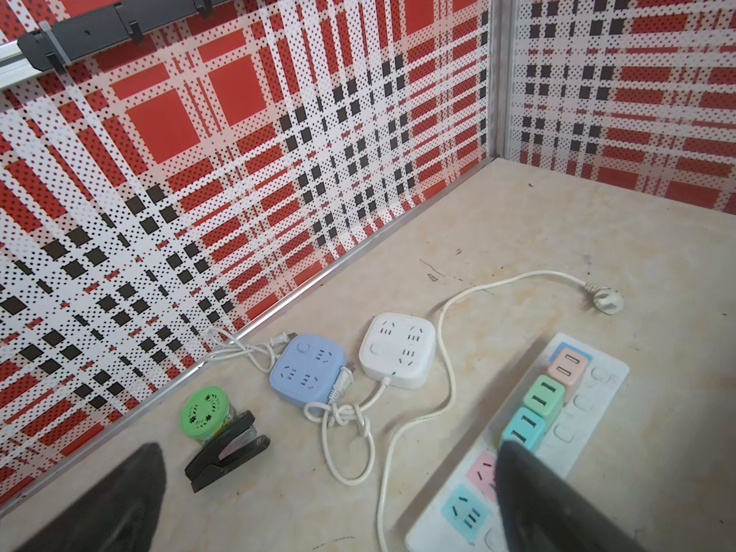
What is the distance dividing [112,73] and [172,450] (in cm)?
47.7

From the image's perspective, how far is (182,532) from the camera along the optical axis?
0.40 m

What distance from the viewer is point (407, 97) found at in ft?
2.23

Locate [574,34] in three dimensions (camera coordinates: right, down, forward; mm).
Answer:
(373, -415, 660)

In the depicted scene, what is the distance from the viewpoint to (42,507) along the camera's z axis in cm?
44.6

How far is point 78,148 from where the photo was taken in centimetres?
37.2

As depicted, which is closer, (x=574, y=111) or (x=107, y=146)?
(x=107, y=146)

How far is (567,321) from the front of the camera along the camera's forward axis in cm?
50.7

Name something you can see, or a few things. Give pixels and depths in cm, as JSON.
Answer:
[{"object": "black clip", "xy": [226, 451], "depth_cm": 42.8}]

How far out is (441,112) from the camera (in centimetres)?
75.2

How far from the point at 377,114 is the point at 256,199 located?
282 millimetres

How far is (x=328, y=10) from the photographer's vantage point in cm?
50.4

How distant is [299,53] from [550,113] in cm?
55.6

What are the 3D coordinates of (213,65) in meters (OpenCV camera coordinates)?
(-0.210, -0.267, 0.433)

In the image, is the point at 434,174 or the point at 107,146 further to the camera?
the point at 434,174

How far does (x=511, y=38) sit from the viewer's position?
0.73 m

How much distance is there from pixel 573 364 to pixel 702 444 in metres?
0.14

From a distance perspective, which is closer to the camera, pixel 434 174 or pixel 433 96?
pixel 433 96
